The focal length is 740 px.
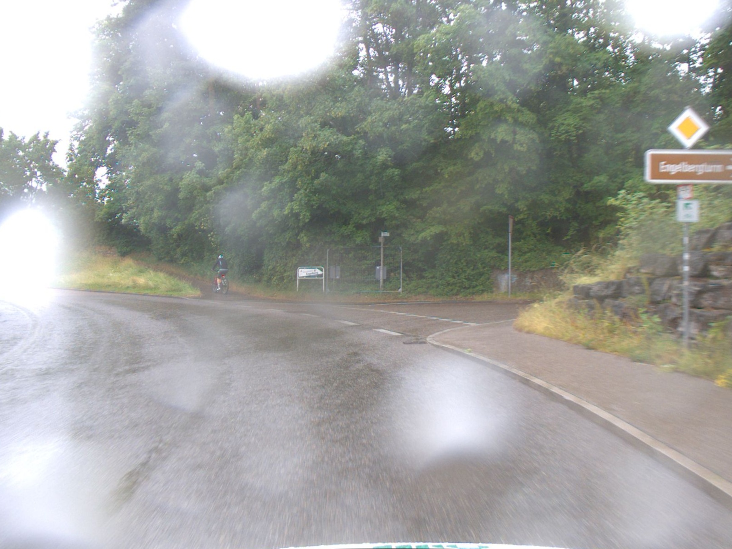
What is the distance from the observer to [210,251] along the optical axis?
42.4 metres

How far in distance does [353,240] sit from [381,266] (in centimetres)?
159

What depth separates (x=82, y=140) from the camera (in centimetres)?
5231

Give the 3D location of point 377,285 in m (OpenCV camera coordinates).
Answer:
(0.48, 0.45, 30.90)

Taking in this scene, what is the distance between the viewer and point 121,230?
5370 centimetres

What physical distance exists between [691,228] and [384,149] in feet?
64.9

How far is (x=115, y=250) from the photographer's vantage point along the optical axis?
5380 centimetres

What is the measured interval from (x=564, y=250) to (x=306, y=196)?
10981 mm

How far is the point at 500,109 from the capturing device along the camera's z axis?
26.7 metres

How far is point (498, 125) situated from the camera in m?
27.6

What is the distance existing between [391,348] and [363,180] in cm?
1599

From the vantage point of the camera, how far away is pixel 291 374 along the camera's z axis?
34.8ft

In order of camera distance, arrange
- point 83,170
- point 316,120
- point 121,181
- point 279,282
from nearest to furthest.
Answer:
point 316,120
point 279,282
point 121,181
point 83,170

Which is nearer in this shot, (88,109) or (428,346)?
(428,346)

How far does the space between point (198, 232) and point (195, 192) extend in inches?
207

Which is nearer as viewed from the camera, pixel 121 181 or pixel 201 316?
pixel 201 316

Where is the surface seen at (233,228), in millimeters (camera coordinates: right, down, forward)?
(-6235, -2048, 34927)

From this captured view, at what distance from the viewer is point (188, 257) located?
44.8m

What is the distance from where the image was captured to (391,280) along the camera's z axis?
30838 mm

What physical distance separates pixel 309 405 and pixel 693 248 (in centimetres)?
732

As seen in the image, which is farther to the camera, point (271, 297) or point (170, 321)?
point (271, 297)

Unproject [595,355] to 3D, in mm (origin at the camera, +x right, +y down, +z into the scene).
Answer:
(3794, 1280, 12074)

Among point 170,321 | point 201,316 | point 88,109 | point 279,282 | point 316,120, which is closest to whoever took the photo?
point 170,321
